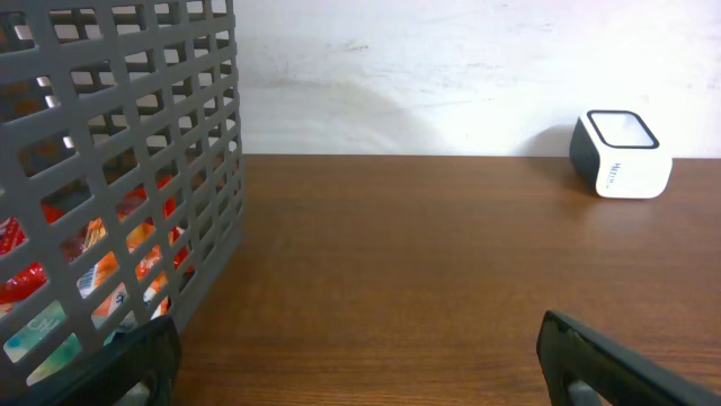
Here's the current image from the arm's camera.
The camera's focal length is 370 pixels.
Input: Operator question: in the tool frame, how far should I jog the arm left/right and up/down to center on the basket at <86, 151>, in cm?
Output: 12.7 left, 2.0 up
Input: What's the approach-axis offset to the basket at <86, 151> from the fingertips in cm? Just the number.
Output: 9.0
